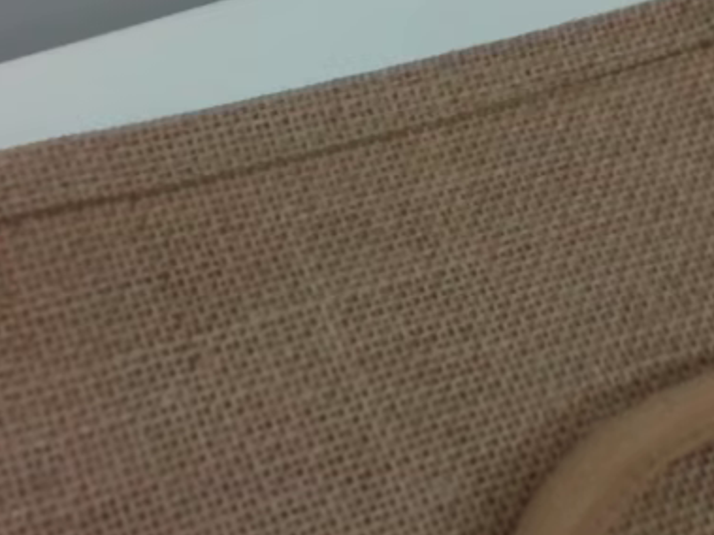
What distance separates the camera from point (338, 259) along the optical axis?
0.228 meters

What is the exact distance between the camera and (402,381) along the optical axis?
0.219 meters

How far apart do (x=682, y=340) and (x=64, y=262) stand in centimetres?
12.3

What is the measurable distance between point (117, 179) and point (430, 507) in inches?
3.43

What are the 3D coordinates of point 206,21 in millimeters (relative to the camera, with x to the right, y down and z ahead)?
(-36, -59, 279)

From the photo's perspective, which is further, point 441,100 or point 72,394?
point 441,100

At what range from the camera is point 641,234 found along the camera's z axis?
0.801 ft

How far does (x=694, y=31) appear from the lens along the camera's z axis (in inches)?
10.60

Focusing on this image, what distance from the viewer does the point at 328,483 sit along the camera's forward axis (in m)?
0.206

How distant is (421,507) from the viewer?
0.207 m

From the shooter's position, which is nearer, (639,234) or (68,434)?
(68,434)

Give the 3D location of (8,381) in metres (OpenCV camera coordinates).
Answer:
(-0.063, 0.020, 0.203)

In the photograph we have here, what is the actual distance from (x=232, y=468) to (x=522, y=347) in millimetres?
62

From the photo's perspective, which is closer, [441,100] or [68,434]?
[68,434]

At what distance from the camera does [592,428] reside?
22.1 cm

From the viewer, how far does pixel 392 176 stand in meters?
0.241

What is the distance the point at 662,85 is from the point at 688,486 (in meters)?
0.093
